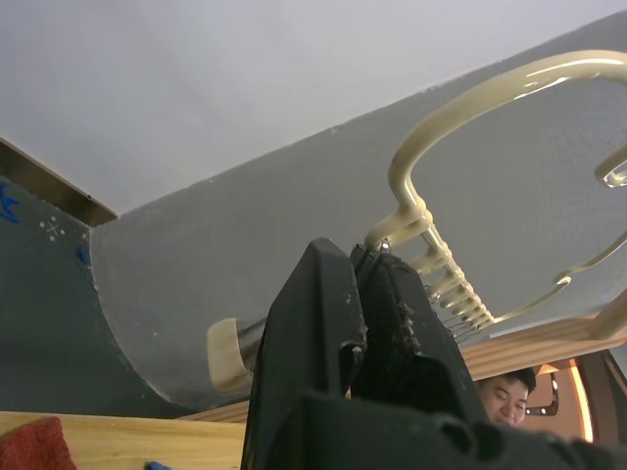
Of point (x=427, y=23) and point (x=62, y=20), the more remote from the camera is point (x=427, y=23).
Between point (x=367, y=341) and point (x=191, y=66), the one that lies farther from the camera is point (x=191, y=66).
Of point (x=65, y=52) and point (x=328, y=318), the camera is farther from point (x=65, y=52).
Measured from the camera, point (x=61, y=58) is 58.4 cm away.
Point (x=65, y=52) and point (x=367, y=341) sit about 70.3 cm from each other.
